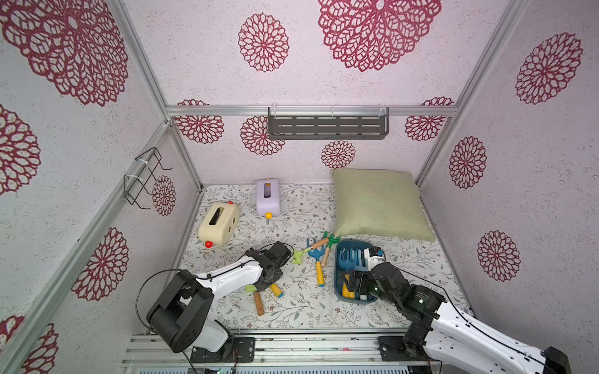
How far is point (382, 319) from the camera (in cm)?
82.1
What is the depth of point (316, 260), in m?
0.957
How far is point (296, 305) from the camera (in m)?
0.850
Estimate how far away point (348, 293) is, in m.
0.850
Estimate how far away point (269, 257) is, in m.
0.708
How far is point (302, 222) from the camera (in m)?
1.092
